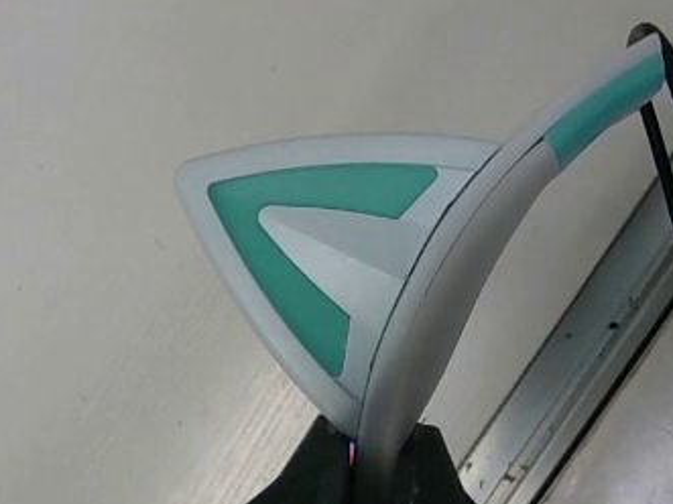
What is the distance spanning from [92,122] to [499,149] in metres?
0.330

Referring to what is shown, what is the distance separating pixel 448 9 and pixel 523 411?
0.651 feet

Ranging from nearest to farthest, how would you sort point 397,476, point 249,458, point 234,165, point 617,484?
point 397,476 < point 234,165 < point 617,484 < point 249,458

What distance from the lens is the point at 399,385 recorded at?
12.4 centimetres

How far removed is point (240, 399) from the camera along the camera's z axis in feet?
1.311

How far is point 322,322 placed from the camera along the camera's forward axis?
12.9cm

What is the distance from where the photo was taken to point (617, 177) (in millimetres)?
380

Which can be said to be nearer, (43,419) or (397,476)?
(397,476)

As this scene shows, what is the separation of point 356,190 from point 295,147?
0.012m

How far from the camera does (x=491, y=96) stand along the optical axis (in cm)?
39.1

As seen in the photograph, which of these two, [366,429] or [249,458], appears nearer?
[366,429]

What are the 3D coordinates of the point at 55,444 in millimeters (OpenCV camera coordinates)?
(-142, 98, 413)

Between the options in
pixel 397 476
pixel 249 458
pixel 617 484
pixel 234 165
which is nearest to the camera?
pixel 397 476

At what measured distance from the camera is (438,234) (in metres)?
0.125

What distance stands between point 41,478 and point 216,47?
0.770ft

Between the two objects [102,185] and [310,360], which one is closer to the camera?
[310,360]

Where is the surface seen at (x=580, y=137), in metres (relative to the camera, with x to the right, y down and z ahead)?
(0.039, -0.018, 0.126)

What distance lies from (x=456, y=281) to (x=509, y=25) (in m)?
0.298

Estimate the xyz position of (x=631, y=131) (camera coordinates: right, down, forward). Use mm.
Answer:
(142, -58, 381)

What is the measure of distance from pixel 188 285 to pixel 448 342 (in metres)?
0.295

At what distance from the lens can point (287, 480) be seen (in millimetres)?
109

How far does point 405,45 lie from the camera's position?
1.309 ft

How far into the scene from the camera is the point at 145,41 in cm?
41.9
